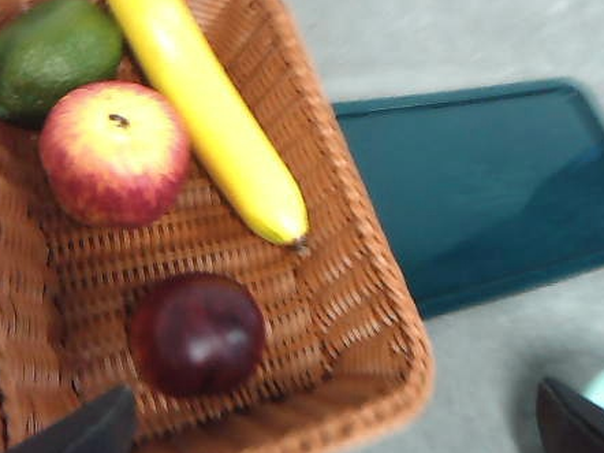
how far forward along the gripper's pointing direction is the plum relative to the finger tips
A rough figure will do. Approx. 137 mm
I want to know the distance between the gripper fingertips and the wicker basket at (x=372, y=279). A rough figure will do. Approx. 206 mm
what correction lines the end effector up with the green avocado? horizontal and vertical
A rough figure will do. 144 mm left; 53 mm up
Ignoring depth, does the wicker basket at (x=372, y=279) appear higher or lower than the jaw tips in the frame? Higher
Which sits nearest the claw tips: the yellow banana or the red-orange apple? The red-orange apple
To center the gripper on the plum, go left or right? Left
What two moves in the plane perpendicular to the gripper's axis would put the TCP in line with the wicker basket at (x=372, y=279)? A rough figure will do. 17 mm right; 59 mm down
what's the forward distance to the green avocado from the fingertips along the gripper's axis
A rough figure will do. Approx. 222 mm
